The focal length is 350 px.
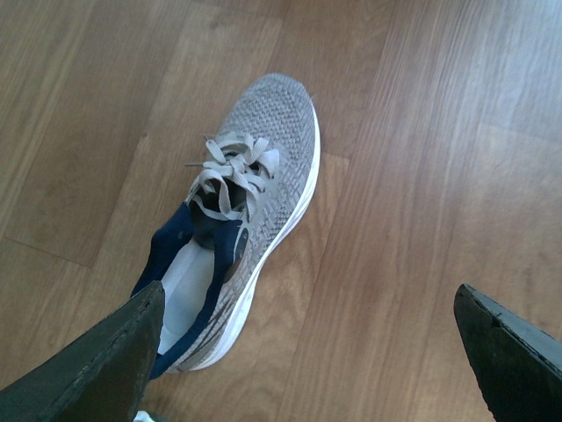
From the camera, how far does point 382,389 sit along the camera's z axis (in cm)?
30.3

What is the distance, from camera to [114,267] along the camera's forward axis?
33.8cm

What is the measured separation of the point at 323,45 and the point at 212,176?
225 mm

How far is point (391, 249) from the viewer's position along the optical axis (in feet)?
1.062

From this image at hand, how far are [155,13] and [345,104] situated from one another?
234mm

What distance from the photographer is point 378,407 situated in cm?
30.1

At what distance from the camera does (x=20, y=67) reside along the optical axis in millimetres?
383

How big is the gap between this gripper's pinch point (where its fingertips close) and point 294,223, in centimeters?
21.5

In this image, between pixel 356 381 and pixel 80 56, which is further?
pixel 80 56

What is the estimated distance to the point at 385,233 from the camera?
0.327 metres

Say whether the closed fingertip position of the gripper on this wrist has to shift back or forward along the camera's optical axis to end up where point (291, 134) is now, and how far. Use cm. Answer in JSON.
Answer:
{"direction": "forward", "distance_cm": 18.9}

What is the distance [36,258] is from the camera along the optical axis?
1.132 ft

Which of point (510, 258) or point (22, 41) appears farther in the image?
point (22, 41)

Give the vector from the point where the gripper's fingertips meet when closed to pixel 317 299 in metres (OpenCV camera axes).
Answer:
(0.025, 0.054, 0.219)

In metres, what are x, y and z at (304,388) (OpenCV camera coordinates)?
(0.020, 0.152, 0.307)

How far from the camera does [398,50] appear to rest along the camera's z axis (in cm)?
35.5

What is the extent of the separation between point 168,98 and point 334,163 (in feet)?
0.607

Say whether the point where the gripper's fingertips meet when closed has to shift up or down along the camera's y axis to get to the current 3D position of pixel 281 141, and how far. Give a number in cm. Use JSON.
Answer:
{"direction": "up", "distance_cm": 8.2}

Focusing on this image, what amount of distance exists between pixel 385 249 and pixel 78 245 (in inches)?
11.75

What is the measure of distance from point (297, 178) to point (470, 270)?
0.180 m

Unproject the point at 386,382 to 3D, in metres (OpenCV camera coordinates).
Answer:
(0.092, 0.147, 0.304)

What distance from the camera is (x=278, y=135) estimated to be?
0.285 metres

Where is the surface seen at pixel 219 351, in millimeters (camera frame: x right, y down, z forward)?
(-51, 113, 289)

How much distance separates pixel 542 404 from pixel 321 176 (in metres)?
0.279
